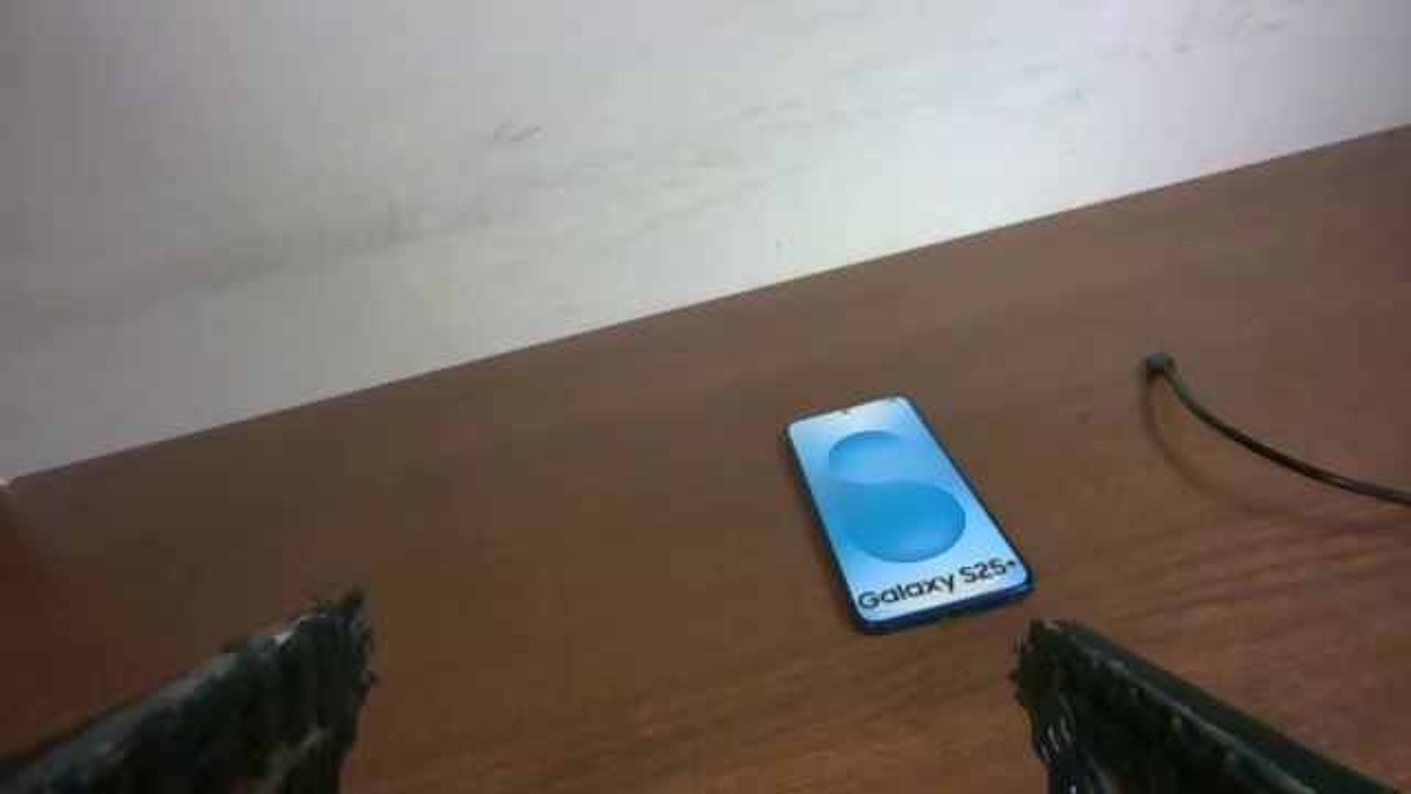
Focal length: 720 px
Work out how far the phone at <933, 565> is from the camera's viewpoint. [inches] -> 12.3 inches.
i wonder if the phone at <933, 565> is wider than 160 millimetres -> No.
